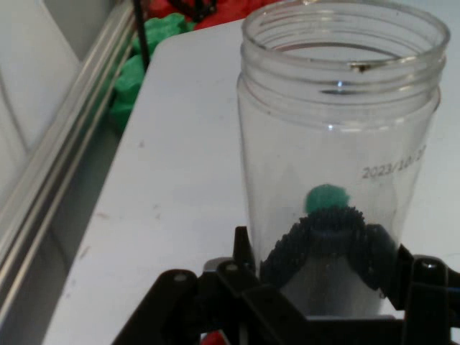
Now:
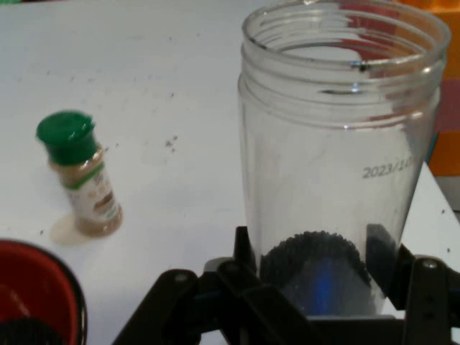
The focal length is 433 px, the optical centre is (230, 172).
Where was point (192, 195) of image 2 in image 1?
[420, 236]
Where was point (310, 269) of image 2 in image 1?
moved
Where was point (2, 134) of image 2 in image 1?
[225, 177]
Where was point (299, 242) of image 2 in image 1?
moved
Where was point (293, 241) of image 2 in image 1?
moved
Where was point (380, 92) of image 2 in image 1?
moved
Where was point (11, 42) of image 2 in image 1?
[199, 78]
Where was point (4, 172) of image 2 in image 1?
[240, 215]
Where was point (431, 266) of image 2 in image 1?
on the gripper
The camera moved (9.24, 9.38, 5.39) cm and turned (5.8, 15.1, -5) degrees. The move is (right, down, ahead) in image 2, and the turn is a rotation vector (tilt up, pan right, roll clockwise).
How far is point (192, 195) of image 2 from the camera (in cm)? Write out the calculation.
In image 1: (420, 236)
Lens distortion: small
With the camera's turn undone = (420, 236) rotated by (-5.8, -15.1, 5) degrees = (290, 286)
Disparity in x = 290 - 192 = 98 px
Pixels from centre = 290 - 230 = 60 px
Depth = (focal length * move right - pixels from centre * move ahead) / disparity = (433 * 9.24 - 60 * 5.39) / 98 = (4000.92 - 323.4) / 98 = 3677.52 / 98 = 37.5 cm
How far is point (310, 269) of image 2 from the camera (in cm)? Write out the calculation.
In image 1: it moved, so can't triangulate
Estimated depth ≈ 14.3 cm
